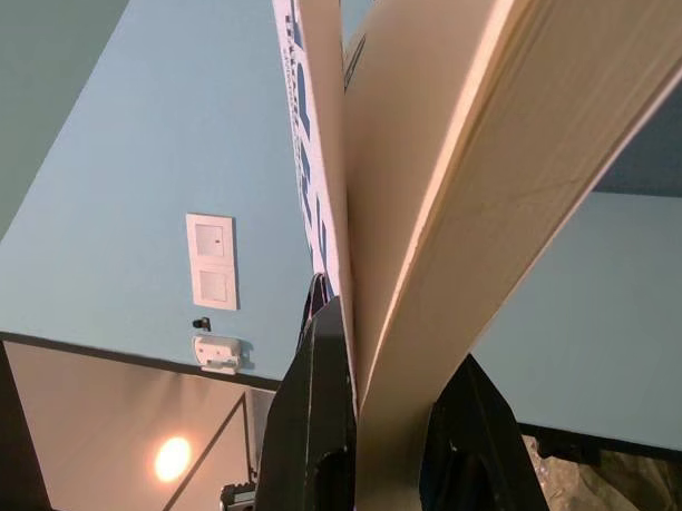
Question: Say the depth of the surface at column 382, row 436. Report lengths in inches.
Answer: 2.7 in.

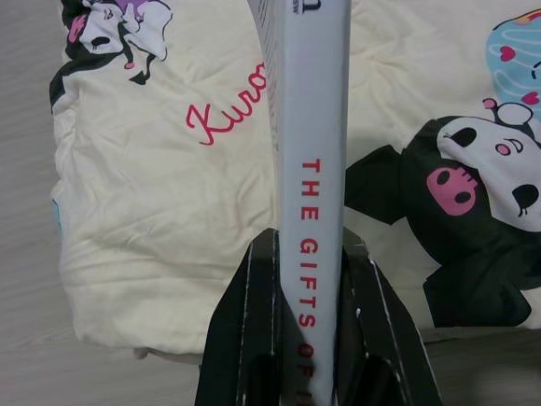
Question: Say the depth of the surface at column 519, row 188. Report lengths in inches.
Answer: 10.8 in.

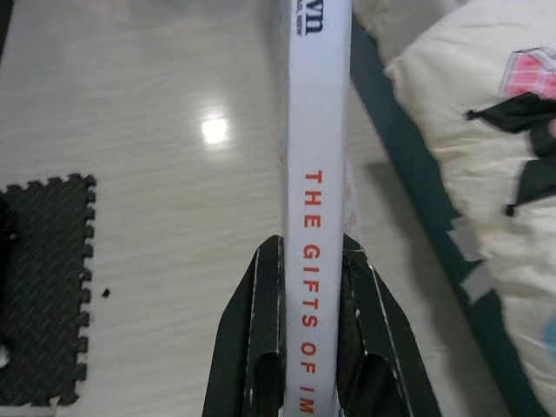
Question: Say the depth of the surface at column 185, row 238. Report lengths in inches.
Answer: 35.3 in.

